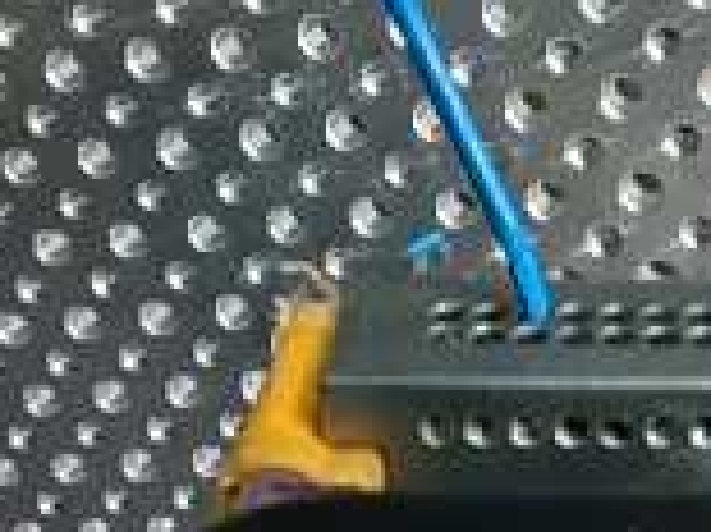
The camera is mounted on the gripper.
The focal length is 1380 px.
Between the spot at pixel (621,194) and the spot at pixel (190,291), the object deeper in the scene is the spot at pixel (190,291).
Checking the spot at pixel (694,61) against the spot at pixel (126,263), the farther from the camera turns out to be the spot at pixel (126,263).
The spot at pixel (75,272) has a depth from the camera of 34 centimeters.
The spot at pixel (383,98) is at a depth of 29 centimeters.
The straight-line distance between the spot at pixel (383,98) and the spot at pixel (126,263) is 8 centimeters.
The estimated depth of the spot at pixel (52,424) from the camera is 37 centimeters.
